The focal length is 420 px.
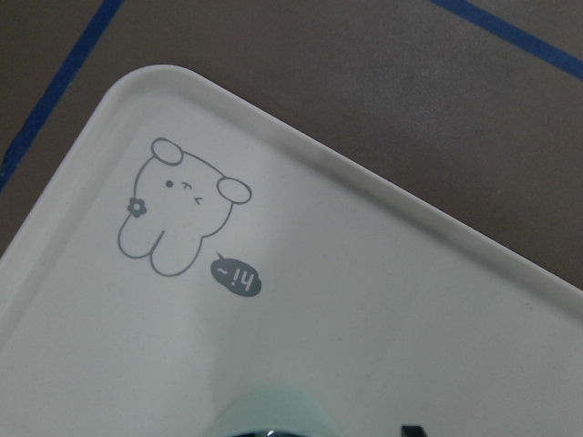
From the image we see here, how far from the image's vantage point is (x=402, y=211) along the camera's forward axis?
222mm

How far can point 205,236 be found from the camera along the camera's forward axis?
0.224 meters

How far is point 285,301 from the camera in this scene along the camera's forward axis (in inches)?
8.66

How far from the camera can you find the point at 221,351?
0.218 m

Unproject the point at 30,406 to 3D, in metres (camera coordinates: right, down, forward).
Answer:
(-0.135, 0.098, 0.215)

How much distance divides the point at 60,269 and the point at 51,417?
76mm

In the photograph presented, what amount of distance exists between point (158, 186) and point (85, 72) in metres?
0.080

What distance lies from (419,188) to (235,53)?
12.8cm

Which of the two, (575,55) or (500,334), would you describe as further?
(575,55)

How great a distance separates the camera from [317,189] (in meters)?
0.225

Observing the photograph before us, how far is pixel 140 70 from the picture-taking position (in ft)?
0.746

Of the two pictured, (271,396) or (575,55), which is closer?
(271,396)

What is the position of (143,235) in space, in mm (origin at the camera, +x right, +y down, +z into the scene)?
(-79, 10, 224)

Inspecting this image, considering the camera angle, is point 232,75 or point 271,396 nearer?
point 271,396

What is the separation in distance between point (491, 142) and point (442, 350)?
0.116 meters

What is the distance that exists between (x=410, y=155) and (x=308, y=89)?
2.65 inches

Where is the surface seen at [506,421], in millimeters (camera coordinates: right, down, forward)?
(109, 104, 212)

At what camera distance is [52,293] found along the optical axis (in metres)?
0.220

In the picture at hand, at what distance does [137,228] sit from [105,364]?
0.072 m

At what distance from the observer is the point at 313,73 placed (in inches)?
9.28

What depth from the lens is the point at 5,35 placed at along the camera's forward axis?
238 mm
